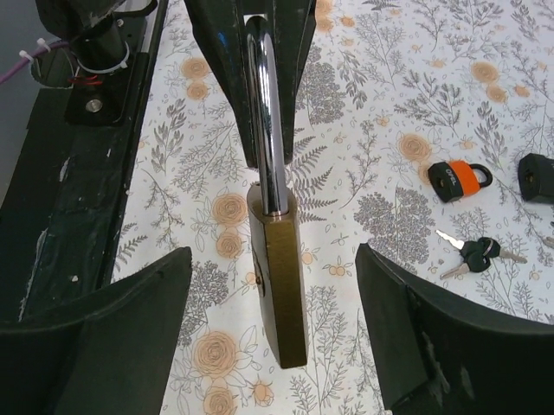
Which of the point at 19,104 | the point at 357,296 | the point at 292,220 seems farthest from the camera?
the point at 19,104

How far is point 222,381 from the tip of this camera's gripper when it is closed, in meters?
0.210

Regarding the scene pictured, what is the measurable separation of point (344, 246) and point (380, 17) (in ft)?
1.242

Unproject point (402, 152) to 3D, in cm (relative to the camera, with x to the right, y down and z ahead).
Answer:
(15.3, -7.2, 41.4)

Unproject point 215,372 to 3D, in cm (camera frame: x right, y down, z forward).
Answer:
(-5.6, 14.6, 30.7)

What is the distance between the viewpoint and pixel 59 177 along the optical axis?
1.247ft

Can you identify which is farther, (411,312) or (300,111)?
(300,111)

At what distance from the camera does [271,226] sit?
0.094 m

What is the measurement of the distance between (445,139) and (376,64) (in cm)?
14.5

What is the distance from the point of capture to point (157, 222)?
0.363 metres

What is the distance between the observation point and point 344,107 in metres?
0.439

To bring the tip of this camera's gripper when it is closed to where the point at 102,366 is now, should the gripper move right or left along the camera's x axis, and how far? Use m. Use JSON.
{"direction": "left", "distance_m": 0.037}

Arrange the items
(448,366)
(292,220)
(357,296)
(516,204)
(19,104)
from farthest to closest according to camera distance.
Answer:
(19,104), (516,204), (357,296), (292,220), (448,366)

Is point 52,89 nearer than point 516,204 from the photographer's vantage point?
No

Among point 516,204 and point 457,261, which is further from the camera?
point 516,204

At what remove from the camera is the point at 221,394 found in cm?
29.9

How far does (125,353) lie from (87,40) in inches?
16.46

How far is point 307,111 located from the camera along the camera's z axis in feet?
1.423

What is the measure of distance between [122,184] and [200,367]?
0.704 ft

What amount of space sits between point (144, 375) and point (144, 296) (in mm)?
23

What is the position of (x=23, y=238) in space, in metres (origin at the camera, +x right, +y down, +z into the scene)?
(-0.263, 0.028, 0.349)

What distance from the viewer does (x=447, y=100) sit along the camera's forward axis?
45.3cm

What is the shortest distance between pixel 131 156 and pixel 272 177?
348mm

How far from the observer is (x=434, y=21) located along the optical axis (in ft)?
1.702

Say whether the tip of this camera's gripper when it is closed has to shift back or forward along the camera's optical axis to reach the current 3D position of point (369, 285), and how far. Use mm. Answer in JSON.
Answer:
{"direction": "back", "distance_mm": 18}

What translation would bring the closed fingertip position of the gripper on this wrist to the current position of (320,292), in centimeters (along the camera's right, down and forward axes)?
(4.5, 6.2, 19.1)

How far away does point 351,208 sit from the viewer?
1.247 feet
